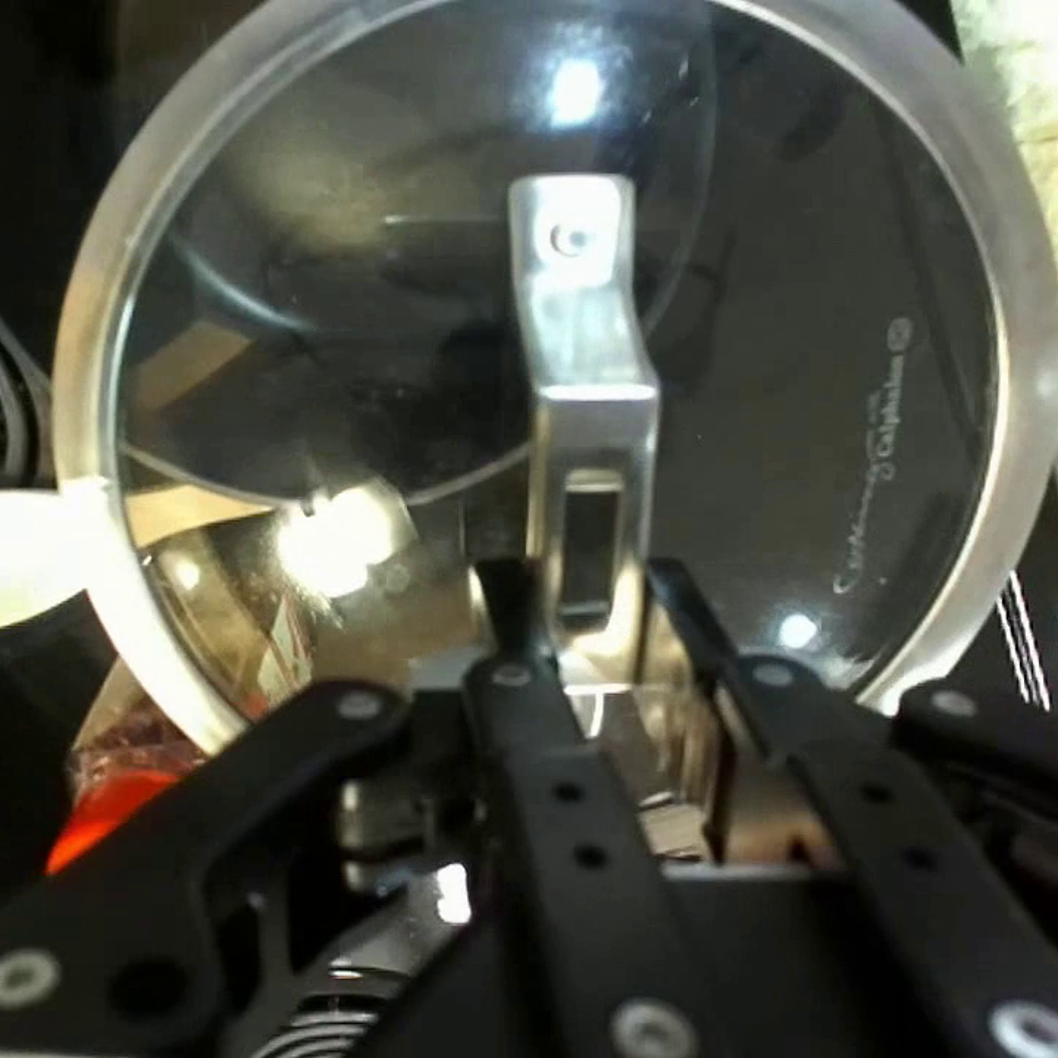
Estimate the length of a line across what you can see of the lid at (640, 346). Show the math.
Actual size ≈ 16.8 cm
Endpoints: (58, 387), (1056, 317)
Apparent size = √((1056 − 58)² + (387 − 317)²) = 1000 px
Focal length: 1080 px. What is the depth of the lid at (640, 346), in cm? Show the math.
Distance from the camera = focal length × actual size ÷ apparent size = 1080 × 16.8 ÷ 1000 = 18.1 cm
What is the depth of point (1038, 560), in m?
0.41
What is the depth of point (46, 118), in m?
0.31
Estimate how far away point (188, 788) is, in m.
0.10
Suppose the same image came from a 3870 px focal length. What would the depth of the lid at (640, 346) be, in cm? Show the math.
Distance from the camera = focal length × actual size ÷ apparent size = 3870 × 16.8 ÷ 1000 = 65.0 cm
